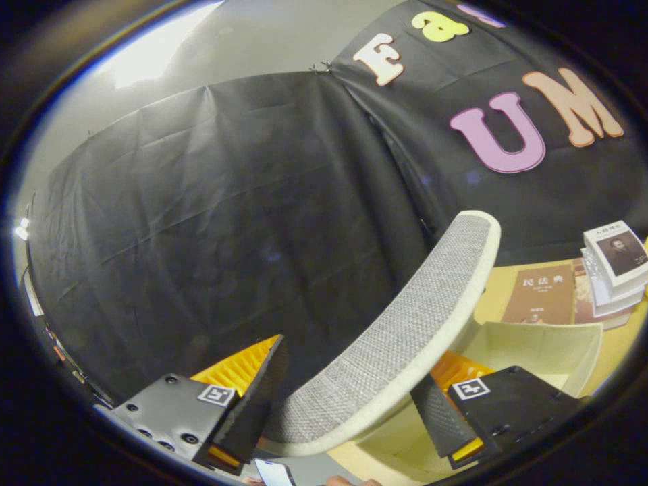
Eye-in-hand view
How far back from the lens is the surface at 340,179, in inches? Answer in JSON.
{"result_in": 32.5}
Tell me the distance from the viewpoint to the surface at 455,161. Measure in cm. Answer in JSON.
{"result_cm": 73.8}
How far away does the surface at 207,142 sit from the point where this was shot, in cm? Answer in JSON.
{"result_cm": 66.1}
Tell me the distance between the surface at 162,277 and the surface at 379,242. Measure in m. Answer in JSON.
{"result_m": 0.801}
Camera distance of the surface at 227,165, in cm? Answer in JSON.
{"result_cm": 67.6}
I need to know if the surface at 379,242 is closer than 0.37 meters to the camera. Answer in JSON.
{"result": false}
